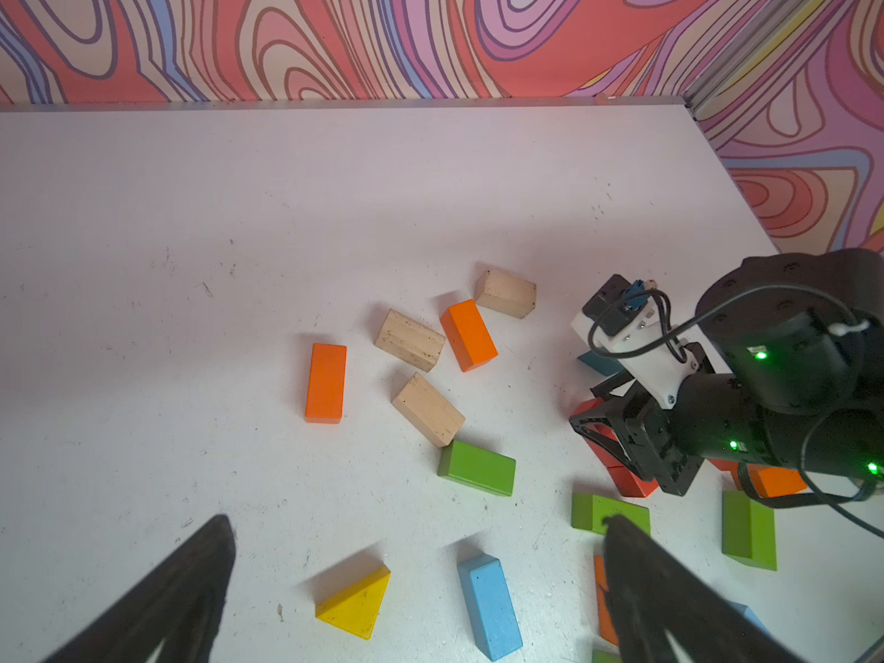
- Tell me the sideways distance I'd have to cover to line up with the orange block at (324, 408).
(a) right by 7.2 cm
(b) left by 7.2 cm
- b
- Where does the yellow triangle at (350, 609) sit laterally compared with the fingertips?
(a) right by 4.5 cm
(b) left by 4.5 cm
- b
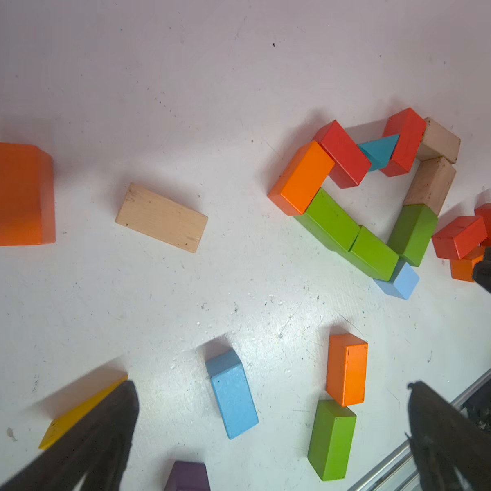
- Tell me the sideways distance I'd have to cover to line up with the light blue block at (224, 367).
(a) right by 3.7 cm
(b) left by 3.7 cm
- b
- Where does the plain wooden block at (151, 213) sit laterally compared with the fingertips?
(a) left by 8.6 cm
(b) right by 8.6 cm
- a
